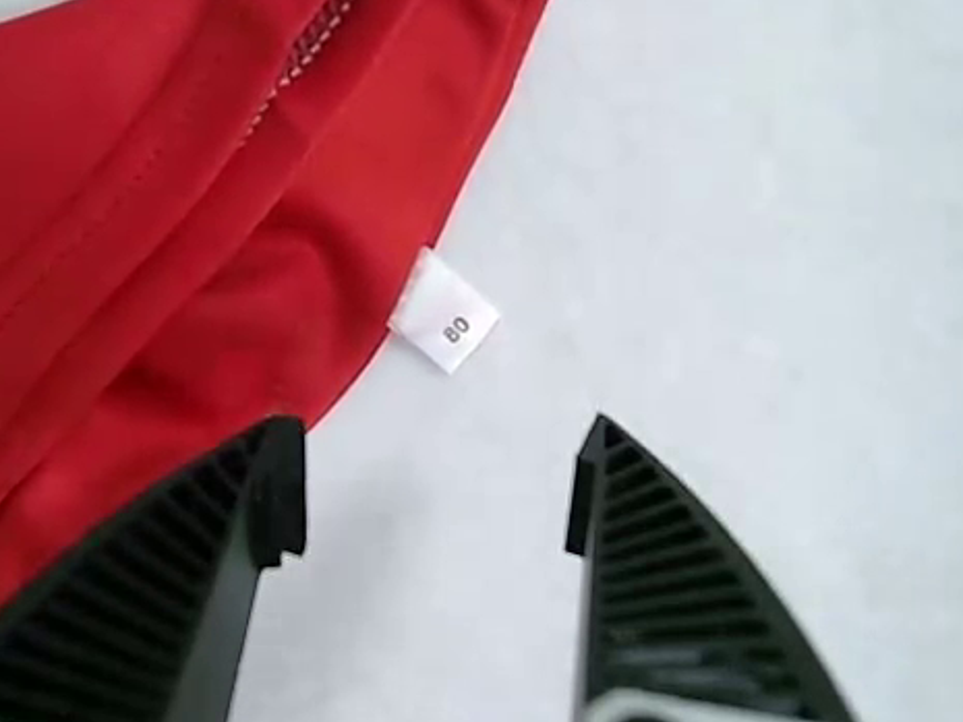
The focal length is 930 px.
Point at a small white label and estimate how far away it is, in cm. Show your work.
Position in the image: (442, 315)
Edges: (406, 285), (476, 348)
Span in pixels = sqrt((476 - 406)**2 + (348 - 285)**2) = 94 px
Physical span ~ 1.6 cm
Distance from the camera = focal length * physical span / span in pixels = 930 * 1.6 / 94 = 15.8 cm
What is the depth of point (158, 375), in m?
0.160
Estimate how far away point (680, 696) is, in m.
0.081
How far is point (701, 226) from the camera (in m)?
0.157
